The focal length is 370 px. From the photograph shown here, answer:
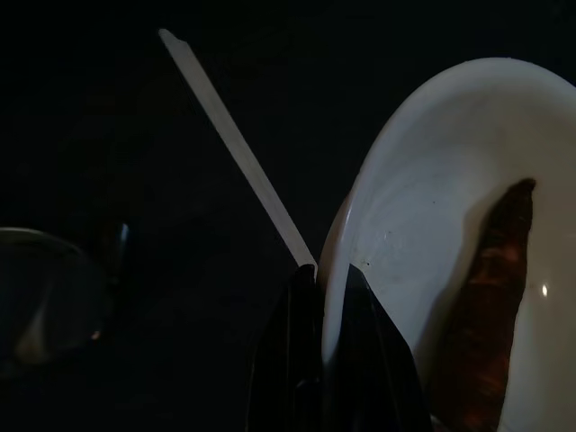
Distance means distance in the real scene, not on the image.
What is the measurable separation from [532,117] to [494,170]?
25 mm

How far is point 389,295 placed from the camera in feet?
0.415

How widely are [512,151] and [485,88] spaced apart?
0.141 ft

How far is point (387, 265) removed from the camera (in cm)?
12.7

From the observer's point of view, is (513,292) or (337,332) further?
(513,292)

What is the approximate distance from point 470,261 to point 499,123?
5.2 centimetres

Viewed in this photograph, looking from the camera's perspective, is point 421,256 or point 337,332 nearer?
point 337,332

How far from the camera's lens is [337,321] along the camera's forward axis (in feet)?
0.238

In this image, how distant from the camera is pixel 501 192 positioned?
0.141 metres

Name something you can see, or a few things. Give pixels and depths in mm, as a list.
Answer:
- white bowl [469, 234]: 139 mm

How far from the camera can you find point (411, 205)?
0.127 metres

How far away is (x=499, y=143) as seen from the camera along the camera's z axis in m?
0.129

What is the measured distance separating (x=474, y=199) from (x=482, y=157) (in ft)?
0.052

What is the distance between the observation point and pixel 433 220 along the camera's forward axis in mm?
132

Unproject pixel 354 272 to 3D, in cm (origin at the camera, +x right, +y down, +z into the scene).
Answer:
(1.5, 1.4, 8.3)

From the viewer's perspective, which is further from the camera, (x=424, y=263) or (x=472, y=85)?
(x=424, y=263)

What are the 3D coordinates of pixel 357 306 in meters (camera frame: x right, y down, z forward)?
(0.014, 0.020, 0.075)

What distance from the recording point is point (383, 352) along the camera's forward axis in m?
0.068
